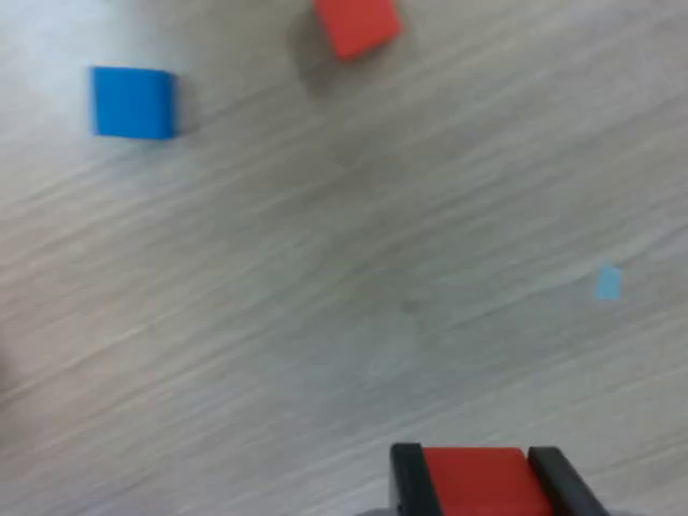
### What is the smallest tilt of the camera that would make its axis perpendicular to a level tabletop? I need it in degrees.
15

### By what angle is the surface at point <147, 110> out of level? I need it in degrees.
1

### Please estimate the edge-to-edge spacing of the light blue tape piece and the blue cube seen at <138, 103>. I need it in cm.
19

